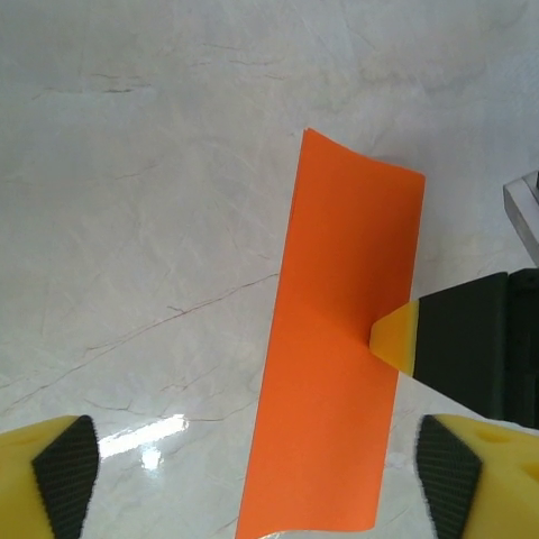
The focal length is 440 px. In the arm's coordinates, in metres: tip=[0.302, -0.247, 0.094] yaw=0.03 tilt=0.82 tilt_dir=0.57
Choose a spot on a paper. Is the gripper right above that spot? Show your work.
Paper: at (343, 348)
Spot straight below the gripper: (103, 365)
Offset right in the picture ≈ 0.130 m
Offset up in the picture ≈ -0.016 m, after correcting for the viewing angle (in raw pixels, the point is above the landing spot)
Picture right, in the arm's axes = (cos(yaw), sin(yaw)) = (cos(0.03), sin(0.03)) = (1.000, 0.030)
Picture up, in the arm's axes = (-sin(yaw), cos(yaw)) = (-0.030, 1.000)
Move = offset right · picture right + offset up · picture up = 0.130 · (1.000, 0.030) + (-0.016) · (-0.030, 1.000) = (0.130, -0.012) m
Goal = tip + move = (0.302, -0.247) + (0.130, -0.012) = (0.432, -0.259) m
Length of the move = √(0.130² + (-0.012)²) = 0.131 m
Lined up (within 0.02 m)? 0.131 ≥ 0.02, so no
